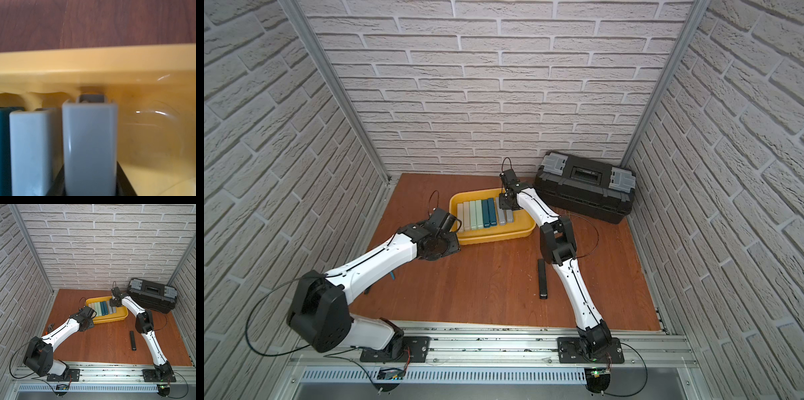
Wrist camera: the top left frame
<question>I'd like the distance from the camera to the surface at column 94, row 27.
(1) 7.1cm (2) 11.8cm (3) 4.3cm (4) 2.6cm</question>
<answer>2</answer>
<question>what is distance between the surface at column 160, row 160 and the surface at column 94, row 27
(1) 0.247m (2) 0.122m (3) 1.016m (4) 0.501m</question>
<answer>2</answer>
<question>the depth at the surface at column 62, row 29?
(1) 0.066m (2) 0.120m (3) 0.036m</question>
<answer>2</answer>
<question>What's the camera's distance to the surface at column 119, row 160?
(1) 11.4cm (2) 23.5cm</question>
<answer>1</answer>
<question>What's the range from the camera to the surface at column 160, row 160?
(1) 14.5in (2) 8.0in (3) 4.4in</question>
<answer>3</answer>
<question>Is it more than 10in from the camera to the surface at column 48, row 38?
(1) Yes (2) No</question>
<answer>2</answer>
